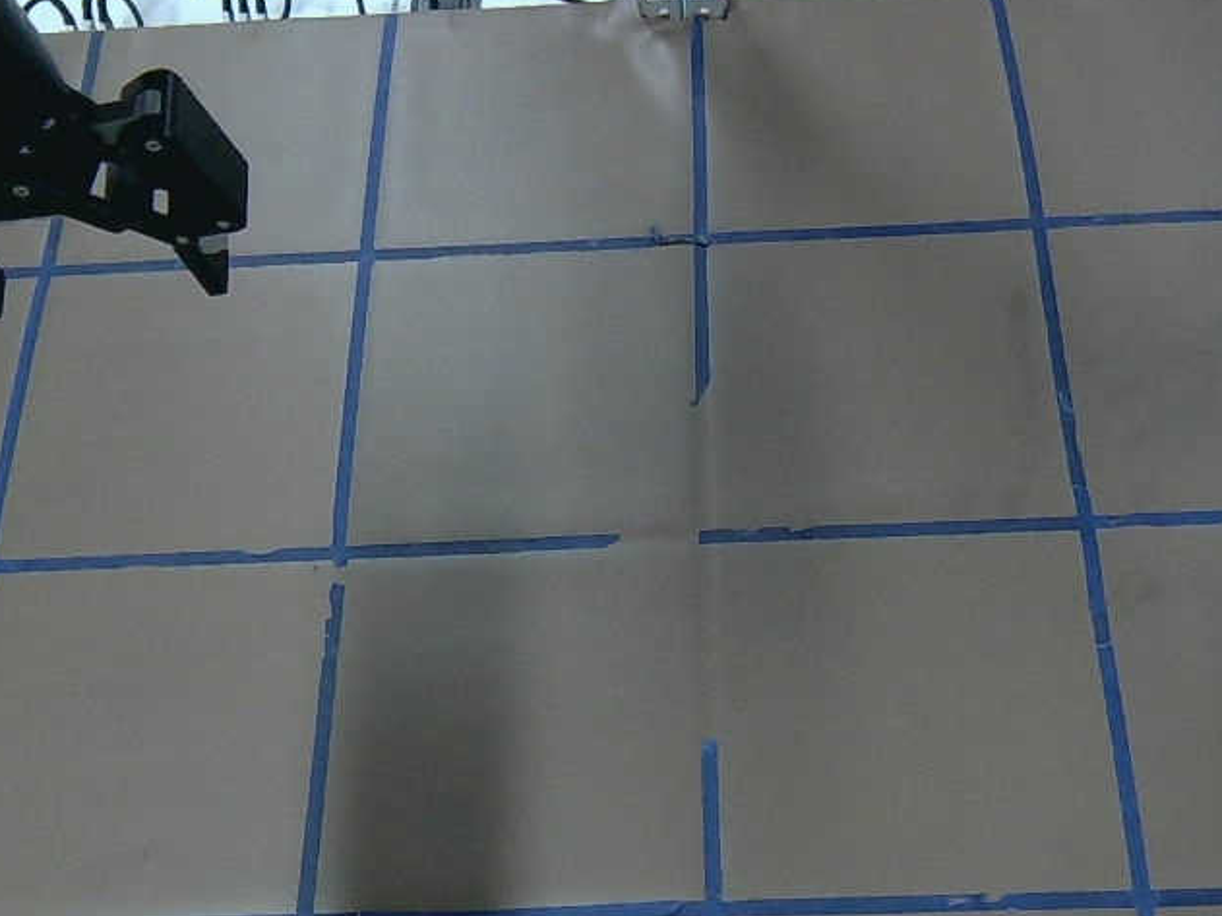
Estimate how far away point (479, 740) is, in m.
0.836
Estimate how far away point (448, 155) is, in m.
1.031
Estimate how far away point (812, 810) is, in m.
0.804
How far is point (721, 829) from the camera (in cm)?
80.4
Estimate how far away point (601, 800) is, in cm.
81.3
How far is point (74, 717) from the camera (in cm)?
85.8
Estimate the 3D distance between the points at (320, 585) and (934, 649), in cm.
39.8
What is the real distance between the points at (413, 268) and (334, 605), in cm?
26.8
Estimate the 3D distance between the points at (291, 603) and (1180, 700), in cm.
56.2
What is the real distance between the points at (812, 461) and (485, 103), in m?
0.398
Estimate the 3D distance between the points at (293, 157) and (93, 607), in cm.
38.1
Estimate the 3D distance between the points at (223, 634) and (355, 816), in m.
0.155
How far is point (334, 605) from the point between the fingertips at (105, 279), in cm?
36.2
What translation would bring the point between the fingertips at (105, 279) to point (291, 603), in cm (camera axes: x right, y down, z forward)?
-2.0, 14.1, 33.3
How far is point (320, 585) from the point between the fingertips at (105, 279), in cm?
36.6
